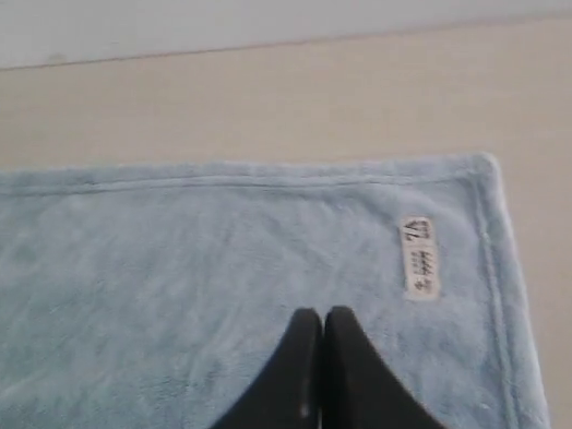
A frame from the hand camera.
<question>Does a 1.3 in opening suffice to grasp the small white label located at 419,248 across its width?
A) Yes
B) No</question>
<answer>A) Yes</answer>
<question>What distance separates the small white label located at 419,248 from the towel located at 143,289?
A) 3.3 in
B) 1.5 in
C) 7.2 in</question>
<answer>C) 7.2 in</answer>
